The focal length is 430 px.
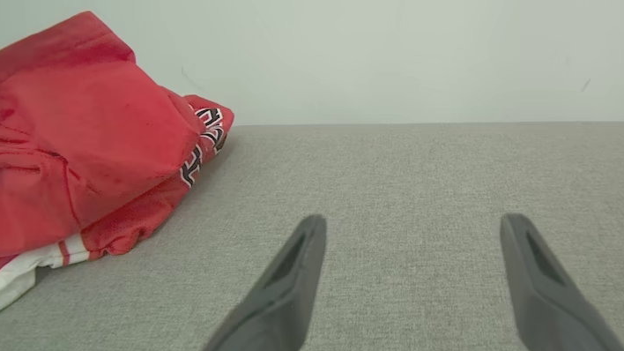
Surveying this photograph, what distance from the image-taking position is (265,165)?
424 mm

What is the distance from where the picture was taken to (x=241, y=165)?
1.420 feet

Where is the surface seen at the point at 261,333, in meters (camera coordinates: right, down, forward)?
(-0.009, 0.028, 0.076)

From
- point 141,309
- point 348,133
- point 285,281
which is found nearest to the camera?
point 285,281

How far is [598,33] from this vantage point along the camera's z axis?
0.562 m

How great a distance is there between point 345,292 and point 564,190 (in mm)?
193

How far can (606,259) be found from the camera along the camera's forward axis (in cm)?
23.3

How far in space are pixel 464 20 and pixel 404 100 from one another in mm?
145

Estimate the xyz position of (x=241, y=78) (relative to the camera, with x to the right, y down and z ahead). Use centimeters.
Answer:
(-10.4, -15.0, 71.3)

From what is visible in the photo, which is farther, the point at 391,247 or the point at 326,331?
the point at 391,247

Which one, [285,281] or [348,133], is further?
[348,133]

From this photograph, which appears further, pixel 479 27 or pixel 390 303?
pixel 479 27

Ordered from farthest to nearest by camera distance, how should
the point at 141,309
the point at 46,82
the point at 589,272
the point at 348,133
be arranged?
the point at 348,133 > the point at 46,82 > the point at 141,309 > the point at 589,272

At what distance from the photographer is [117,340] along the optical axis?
0.855 ft

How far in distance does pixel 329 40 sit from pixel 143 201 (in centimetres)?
40.9

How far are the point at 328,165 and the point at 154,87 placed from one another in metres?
0.151

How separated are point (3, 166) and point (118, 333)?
0.129m

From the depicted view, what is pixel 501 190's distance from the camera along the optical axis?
0.318m

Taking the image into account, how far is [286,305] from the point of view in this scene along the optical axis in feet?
0.269

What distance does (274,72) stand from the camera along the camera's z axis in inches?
27.46

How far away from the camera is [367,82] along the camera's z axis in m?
0.671

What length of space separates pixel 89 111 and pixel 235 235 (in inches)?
5.14

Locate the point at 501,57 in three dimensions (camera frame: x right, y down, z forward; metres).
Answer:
(0.280, -0.179, 0.609)
